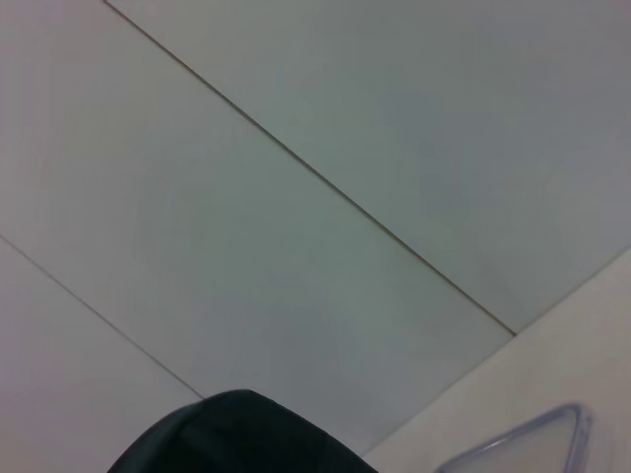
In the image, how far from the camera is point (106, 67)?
0.622 meters

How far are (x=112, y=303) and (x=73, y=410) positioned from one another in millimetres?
253

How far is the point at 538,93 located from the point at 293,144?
0.753 ft

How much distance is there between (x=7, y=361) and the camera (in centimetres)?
92.5

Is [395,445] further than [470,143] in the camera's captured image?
Yes

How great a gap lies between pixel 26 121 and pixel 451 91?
0.481 meters

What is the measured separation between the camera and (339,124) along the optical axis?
567 mm

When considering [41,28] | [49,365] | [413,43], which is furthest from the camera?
[49,365]

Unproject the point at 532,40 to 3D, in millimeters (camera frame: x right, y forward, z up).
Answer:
(168, 482, 158)

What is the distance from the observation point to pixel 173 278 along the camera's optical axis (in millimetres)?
724

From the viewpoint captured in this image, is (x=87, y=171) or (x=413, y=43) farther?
(x=87, y=171)

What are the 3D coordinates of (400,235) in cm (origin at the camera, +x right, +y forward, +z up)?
(7.9, 59.6, 0.4)

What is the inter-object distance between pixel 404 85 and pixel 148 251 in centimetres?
37.1

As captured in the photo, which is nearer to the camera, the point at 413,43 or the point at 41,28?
the point at 413,43

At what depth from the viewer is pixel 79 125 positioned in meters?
0.668

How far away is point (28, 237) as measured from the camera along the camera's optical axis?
78.0cm

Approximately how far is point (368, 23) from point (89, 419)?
0.727 metres

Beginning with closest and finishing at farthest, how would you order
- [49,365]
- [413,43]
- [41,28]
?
1. [413,43]
2. [41,28]
3. [49,365]

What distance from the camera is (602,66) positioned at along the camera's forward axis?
473 mm

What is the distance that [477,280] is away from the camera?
1.933 ft

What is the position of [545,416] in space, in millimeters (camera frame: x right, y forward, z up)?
(176, 475, -140)

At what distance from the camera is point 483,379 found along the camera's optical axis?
23.73 inches
